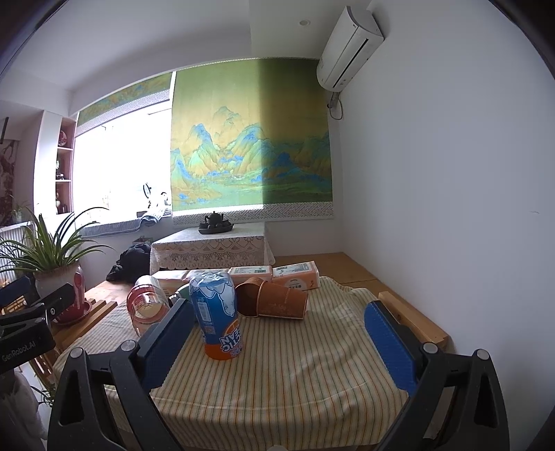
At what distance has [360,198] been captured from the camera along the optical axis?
4.789 ft

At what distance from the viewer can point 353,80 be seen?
1.197 m

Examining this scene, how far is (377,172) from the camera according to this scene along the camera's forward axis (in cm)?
117.1

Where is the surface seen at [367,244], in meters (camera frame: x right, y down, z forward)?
(0.624, 0.030, 1.417)

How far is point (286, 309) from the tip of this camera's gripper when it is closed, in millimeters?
249

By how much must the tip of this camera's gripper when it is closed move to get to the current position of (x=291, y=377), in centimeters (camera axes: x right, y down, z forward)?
(1.6, 14.2, 10.7)

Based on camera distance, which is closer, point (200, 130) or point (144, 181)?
point (200, 130)

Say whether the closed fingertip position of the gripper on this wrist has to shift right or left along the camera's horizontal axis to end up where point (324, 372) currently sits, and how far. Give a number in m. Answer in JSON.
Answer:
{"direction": "right", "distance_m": 0.059}

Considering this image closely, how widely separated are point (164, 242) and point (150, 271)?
204 millimetres

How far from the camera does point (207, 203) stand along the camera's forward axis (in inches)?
70.28

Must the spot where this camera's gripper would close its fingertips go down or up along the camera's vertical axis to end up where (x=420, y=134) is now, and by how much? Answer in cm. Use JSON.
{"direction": "up", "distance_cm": 51.1}

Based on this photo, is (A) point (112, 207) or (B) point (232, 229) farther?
(A) point (112, 207)

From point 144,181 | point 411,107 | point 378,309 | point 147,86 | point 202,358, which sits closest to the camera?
point 378,309

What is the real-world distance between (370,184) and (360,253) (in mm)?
535

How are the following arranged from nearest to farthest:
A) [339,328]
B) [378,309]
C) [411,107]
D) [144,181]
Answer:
1. [378,309]
2. [339,328]
3. [411,107]
4. [144,181]

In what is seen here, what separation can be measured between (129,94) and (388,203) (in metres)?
2.614

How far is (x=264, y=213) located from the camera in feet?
6.012

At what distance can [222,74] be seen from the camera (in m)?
1.514

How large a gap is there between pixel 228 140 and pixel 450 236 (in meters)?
1.740

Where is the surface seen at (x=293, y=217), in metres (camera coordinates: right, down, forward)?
(0.132, -0.198, 1.857)

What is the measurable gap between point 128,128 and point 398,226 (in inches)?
130.67

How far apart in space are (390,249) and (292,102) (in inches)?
58.28

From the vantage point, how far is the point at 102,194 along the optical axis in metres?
2.275

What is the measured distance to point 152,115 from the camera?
85.00 inches

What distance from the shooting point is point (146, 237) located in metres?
1.766

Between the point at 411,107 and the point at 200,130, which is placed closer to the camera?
the point at 411,107

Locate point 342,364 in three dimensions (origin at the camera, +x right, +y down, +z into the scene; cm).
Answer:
(8.7, 16.9, 24.7)
